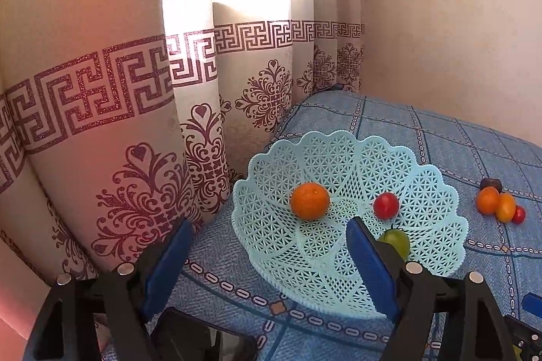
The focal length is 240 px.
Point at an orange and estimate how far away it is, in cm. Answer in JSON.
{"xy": [309, 201], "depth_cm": 21.8}
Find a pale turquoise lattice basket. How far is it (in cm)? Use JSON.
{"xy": [303, 258], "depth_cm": 19.8}
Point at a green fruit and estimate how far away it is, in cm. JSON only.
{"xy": [397, 239], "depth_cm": 17.1}
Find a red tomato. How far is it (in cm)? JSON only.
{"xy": [387, 204], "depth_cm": 21.7}
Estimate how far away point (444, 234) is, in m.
0.163
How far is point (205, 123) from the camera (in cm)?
22.3
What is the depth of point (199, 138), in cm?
22.8
